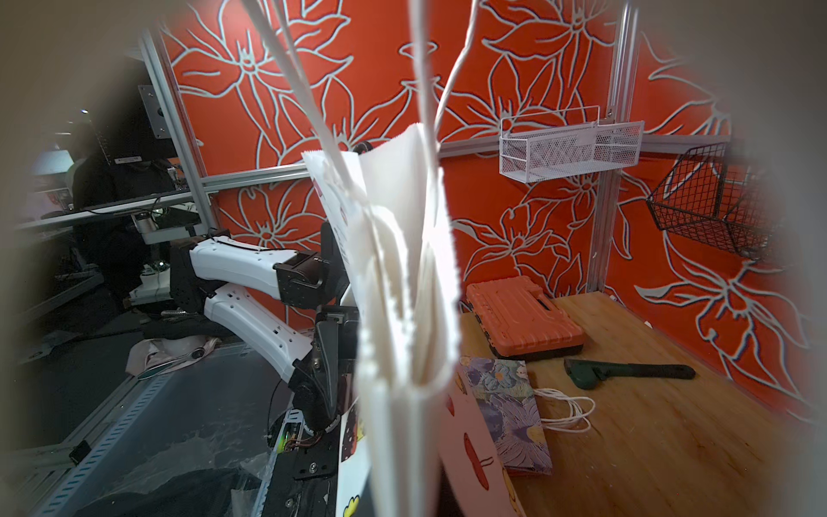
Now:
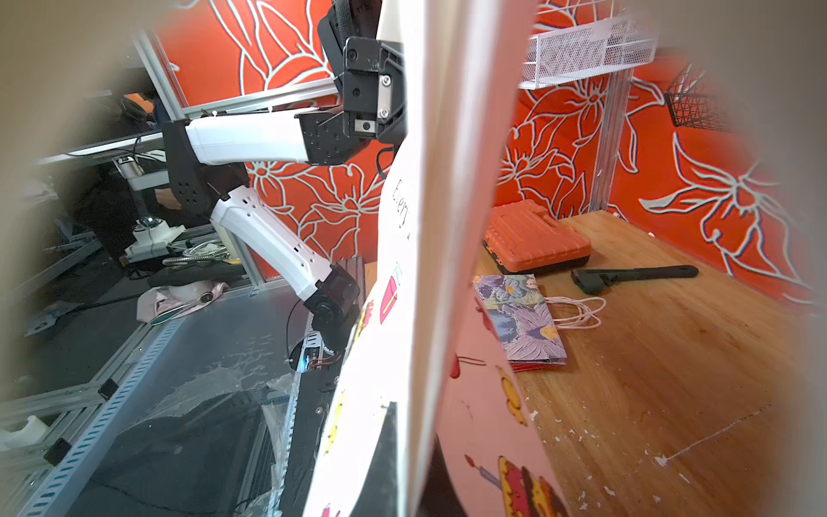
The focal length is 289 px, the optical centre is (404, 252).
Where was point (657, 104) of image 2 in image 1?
[645, 199]
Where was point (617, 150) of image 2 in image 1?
[611, 235]
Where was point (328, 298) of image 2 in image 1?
[307, 378]
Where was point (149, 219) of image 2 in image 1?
[160, 263]
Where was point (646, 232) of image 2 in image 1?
[643, 320]
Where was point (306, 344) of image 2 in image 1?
[288, 418]
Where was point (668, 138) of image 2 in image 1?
[658, 232]
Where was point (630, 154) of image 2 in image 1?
[624, 241]
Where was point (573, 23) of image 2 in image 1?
[563, 123]
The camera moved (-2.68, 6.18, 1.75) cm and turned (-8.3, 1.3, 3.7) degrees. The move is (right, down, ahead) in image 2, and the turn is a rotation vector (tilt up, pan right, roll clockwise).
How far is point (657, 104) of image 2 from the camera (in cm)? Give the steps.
Same point in image 1: (645, 199)
Lens distortion: small, but non-square pixels can throw off triangulation
Estimated depth: about 66.4 cm
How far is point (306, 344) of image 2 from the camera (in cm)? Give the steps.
Same point in image 1: (288, 418)
Lens distortion: small, but non-square pixels can throw off triangulation
Estimated depth: about 58.8 cm
